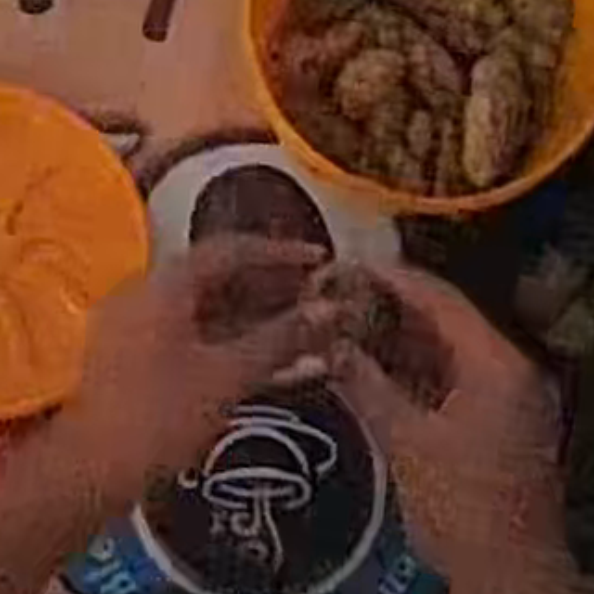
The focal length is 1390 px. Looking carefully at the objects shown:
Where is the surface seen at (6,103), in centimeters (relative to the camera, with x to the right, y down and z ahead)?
(-16.7, -11.2, 79.2)

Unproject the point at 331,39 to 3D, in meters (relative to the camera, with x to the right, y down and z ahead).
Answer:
(0.019, -0.143, 0.778)

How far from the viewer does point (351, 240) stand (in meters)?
0.816

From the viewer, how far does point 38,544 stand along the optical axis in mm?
567

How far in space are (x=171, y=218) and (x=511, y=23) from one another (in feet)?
0.710

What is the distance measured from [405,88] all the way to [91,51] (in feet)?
0.622

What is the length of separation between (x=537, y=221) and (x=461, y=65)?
96 millimetres

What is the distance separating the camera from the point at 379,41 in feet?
2.557

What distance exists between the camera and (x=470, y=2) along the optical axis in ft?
2.528

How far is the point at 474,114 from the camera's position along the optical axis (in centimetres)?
78.8

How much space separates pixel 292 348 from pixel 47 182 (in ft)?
0.725

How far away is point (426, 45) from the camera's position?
0.780 m

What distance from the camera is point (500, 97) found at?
78.5 cm

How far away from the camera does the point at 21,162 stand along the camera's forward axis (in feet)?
2.559

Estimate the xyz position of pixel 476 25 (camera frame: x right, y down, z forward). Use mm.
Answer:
(97, -149, 775)

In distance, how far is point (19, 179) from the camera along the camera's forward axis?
0.777m
